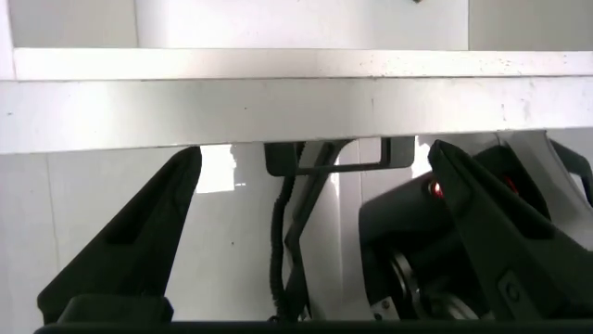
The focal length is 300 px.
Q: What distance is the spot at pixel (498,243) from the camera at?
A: 0.084 meters or so.
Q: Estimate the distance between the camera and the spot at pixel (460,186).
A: Depth: 0.103 meters.
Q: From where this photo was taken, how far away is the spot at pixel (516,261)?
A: It's roughly 0.077 meters from the lens.
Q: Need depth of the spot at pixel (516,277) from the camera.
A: Somewhere near 0.078 meters.
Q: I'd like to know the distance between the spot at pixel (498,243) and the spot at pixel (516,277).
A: About 0.009 meters.
